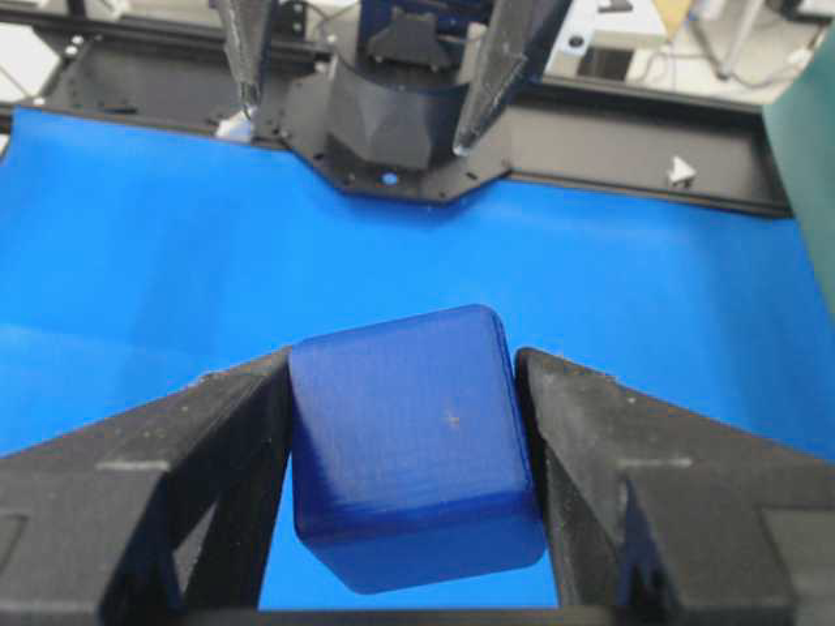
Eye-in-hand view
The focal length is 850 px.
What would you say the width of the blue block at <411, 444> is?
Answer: About 3.6cm
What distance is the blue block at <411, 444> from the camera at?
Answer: About 13.0cm
